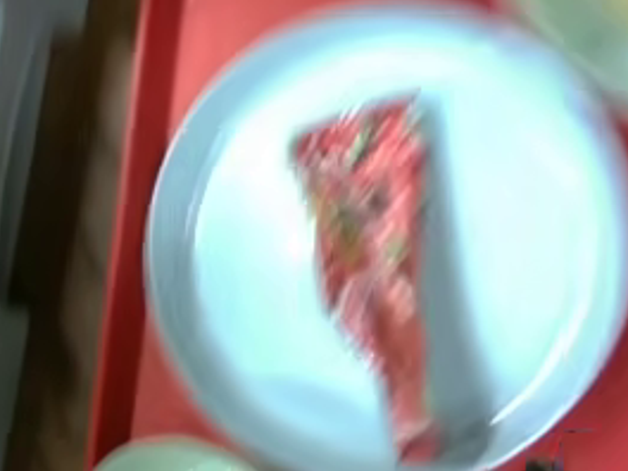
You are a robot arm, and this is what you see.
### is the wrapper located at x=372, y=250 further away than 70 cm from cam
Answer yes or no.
no

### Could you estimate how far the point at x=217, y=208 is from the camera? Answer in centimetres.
~34.7 cm

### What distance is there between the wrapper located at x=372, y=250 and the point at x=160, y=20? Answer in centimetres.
~15.1 cm

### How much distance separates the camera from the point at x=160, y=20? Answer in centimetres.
~36.4 cm

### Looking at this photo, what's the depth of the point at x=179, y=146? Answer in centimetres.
~34.0 cm

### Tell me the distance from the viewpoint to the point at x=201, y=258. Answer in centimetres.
~34.9 cm

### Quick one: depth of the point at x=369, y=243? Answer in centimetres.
~32.3 cm

